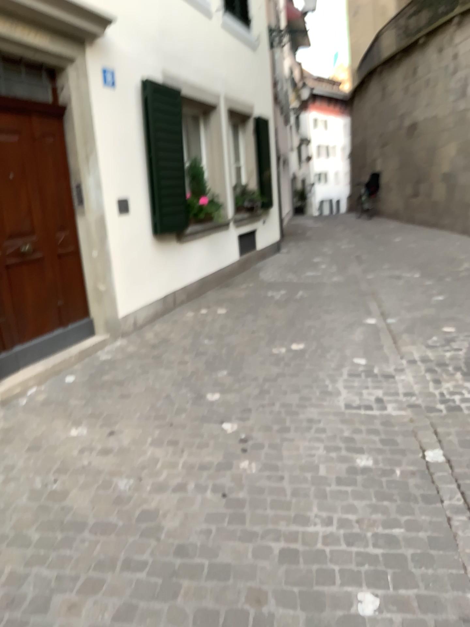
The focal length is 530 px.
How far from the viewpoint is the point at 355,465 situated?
2711 millimetres

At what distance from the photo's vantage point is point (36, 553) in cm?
216

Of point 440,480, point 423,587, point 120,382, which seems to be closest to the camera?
point 423,587

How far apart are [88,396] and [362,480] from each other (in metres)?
2.00

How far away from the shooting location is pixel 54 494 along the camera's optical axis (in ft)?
8.36

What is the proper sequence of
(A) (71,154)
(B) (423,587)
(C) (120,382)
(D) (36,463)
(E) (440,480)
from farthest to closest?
(A) (71,154) → (C) (120,382) → (D) (36,463) → (E) (440,480) → (B) (423,587)

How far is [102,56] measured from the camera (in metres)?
4.65

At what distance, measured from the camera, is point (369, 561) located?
80.6 inches

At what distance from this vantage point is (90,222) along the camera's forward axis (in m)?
4.60

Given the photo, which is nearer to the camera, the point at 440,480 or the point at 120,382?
the point at 440,480

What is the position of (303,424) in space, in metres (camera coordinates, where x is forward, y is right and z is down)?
(3.19, 0.41, 0.68)

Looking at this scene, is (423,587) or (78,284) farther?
(78,284)

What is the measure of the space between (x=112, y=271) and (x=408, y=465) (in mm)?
3217

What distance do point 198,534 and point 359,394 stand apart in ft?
5.60

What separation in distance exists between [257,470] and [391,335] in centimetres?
249

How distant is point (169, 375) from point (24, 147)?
204 centimetres

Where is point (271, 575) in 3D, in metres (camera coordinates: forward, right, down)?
(1.99, 0.13, 0.99)

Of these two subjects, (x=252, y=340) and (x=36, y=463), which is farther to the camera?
(x=252, y=340)

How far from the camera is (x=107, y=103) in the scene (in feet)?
15.9

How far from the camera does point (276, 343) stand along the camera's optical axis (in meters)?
4.70

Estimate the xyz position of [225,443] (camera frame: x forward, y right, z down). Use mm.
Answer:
(2988, -61, 746)

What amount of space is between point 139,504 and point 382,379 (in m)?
2.05

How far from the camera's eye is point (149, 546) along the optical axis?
2172mm
